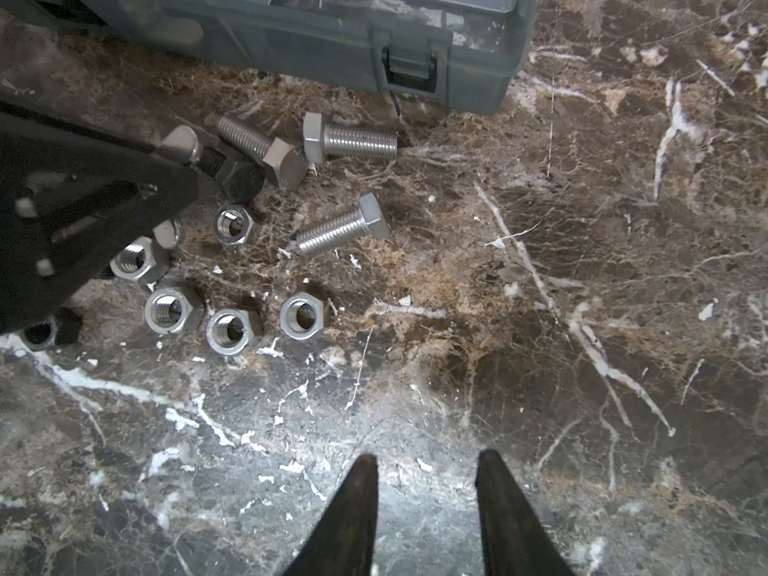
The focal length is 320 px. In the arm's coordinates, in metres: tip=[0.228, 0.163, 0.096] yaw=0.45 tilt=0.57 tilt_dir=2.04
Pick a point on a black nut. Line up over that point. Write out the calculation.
Black nut: pixel (55, 332)
Spot straight below the gripper: (430, 399)
Gap right in the picture ≈ -0.201 m
Gap up in the picture ≈ 0.035 m
Picture right, in the arm's axes = (cos(yaw), sin(yaw)) = (cos(0.45), sin(0.45)) = (0.900, 0.435)
Picture up, in the arm's axes = (-sin(yaw), cos(yaw)) = (-0.435, 0.900)
Move = gap right * picture right + gap up * picture up = -0.201 * (0.900, 0.435) + 0.035 * (-0.435, 0.900) = (-0.196, -0.056) m
Target = tip + move = (0.228, 0.163) + (-0.196, -0.056) = (0.032, 0.107) m
Distance to move = sqrt((-0.196)^2 + (-0.056)^2) = 0.204 m
Lined up before the move (within 0.02 m)? 0.204 >= 0.02, so no
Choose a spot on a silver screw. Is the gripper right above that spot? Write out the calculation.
Silver screw: pixel (363, 221)
Spot straight below the gripper: (430, 399)
Gap right in the picture ≈ -0.036 m
Gap up in the picture ≈ 0.091 m
Picture right, in the arm's axes = (cos(yaw), sin(yaw)) = (cos(0.45), sin(0.45)) = (0.900, 0.435)
Picture up, in the arm's axes = (-sin(yaw), cos(yaw)) = (-0.435, 0.900)
Move = gap right * picture right + gap up * picture up = -0.036 * (0.900, 0.435) + 0.091 * (-0.435, 0.900) = (-0.072, 0.066) m
Target = tip + move = (0.228, 0.163) + (-0.072, 0.066) = (0.156, 0.229) m
Distance to move = sqrt((-0.072)^2 + 0.066^2) = 0.098 m
Lined up (within 0.02 m)? 0.098 >= 0.02, so no
